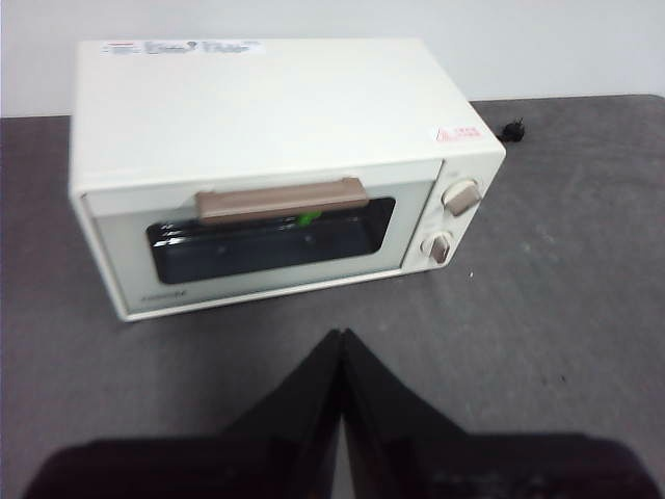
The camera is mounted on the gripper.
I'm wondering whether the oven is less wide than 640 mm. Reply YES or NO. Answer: YES
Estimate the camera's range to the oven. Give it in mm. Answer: Its depth is about 415 mm.
